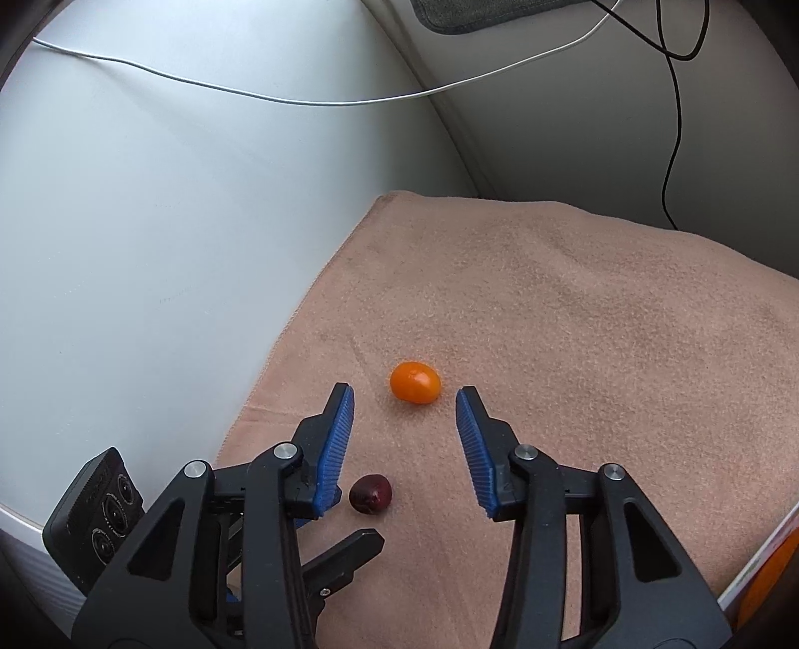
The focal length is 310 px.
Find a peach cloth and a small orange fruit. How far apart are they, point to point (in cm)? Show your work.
Peach cloth: at (642, 348), depth ≈ 12.0 cm
Small orange fruit: at (414, 382), depth ≈ 16.4 cm
Difference in the image plane ≈ 11.6 cm
Depth difference = 16.4 − 12.0 = 4.4 cm
Distance = √(difference in the image plane² + depth difference²) = √(11.6² + 4.4²) = 12.4 cm
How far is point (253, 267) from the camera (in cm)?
22.4
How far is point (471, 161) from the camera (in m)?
0.369
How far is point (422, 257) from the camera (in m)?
0.227
